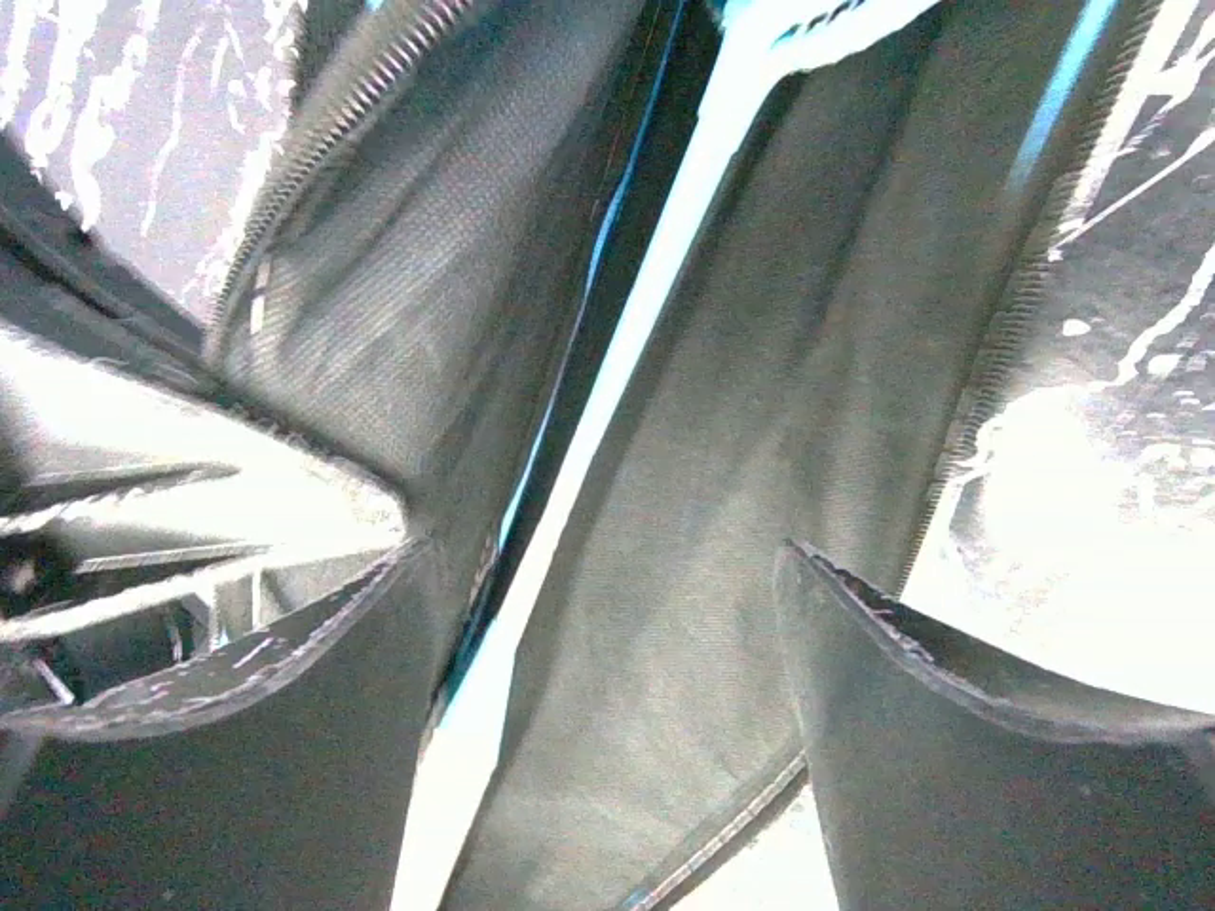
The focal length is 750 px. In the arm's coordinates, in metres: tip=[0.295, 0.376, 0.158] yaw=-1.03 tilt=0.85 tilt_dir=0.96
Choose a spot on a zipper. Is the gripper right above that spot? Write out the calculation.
Zipper: at (393, 37)
Spot straight below the gripper: (773, 473)
Gap right in the picture ~ -0.011 m
Gap up in the picture ~ 0.084 m
Picture right, in the arm's axes = (cos(yaw), sin(yaw)) = (cos(-1.03), sin(-1.03)) = (0.515, -0.857)
Picture up, in the arm's axes = (-sin(yaw), cos(yaw)) = (0.857, 0.515)
Move = gap right * picture right + gap up * picture up = -0.011 * (0.515, -0.857) + 0.084 * (0.857, 0.515) = (0.066, 0.053) m
Goal = tip + move = (0.295, 0.376) + (0.066, 0.053) = (0.361, 0.429) m
Distance to move = sqrt(0.066**2 + 0.053**2) = 0.085 m
Lined up (within 0.02 m)? 0.085 >= 0.02, so no
